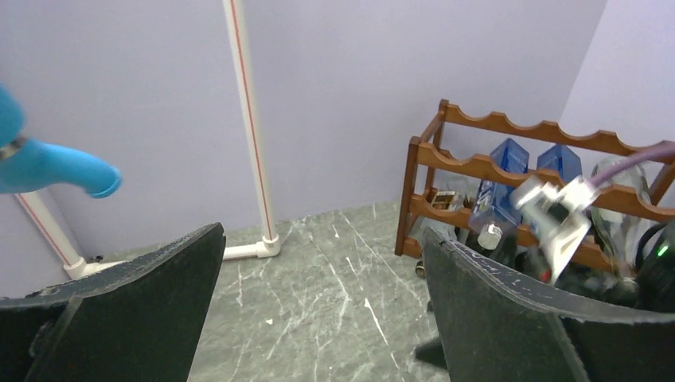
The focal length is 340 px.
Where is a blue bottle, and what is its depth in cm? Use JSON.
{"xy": [559, 159], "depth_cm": 67.1}
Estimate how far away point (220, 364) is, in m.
0.543
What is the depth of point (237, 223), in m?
0.810
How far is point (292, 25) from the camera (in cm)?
61.3
